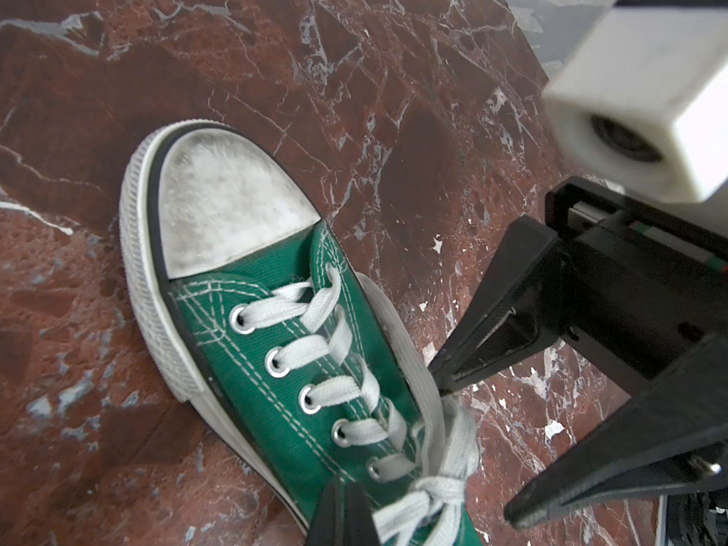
**Question:** Is the scuffed greyish rubber toe cap located at (234, 205) to the gripper's left or to its right?
A: left
B: right
**Answer:** A

**Question:** Lateral shift needed to align the end effector with the green sneaker located at (278, 340)?
A: right 2.1 cm
B: left 2.1 cm
**Answer:** B

**Question:** How deep is the green sneaker located at (278, 340) relative to the fingertips, in the gripper's pointing direction?
A: 4.8 cm
B: 2.2 cm
**Answer:** A

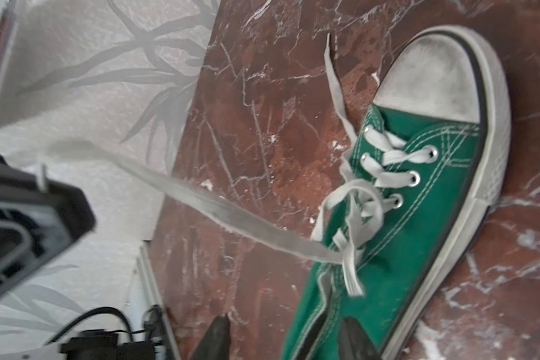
**Question:** Is the scuffed greyish rubber toe cap located at (429, 86) to the gripper's left or to its right?
A: right
B: left
**Answer:** A

**Question:** Lateral shift needed to align the end effector with the shoe located at (423, 169)?
A: right 8.7 cm
B: left 8.7 cm
**Answer:** A

**Question:** How deep is the scuffed greyish rubber toe cap located at (429, 86) relative to the fingertips, in the gripper's pointing direction?
A: 7.4 cm
B: 11.9 cm
**Answer:** B

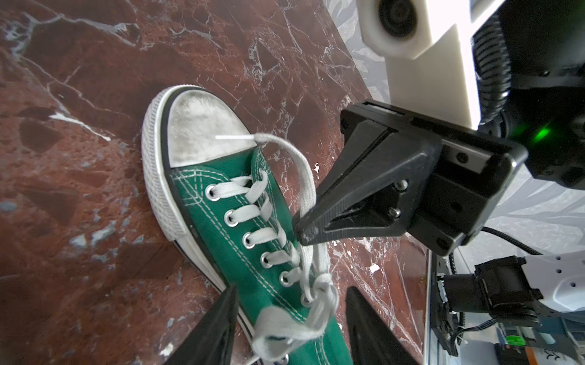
**Question:** Is the green sneaker located at (218, 203) to the gripper's left or to its right?
A: left
B: right
**Answer:** A

**Question:** How deep is the green sneaker located at (218, 203) relative to the fingertips, in the gripper's pointing direction?
A: 11.6 cm
B: 4.4 cm
C: 7.2 cm
D: 2.7 cm
**Answer:** B

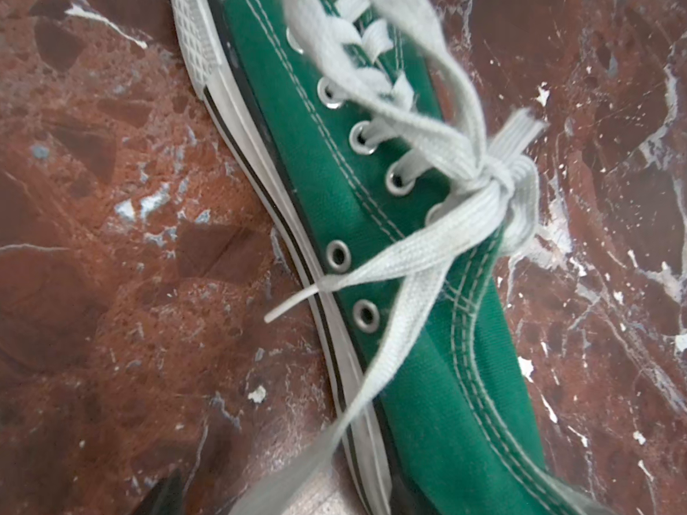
**Question:** Is the green sneaker located at (398, 199) to the gripper's left or to its right?
A: right
B: left
**Answer:** A

**Question:** How deep is the green sneaker located at (398, 199) relative to the fingertips, in the gripper's pointing direction?
A: 4.8 cm
B: 2.7 cm
**Answer:** A

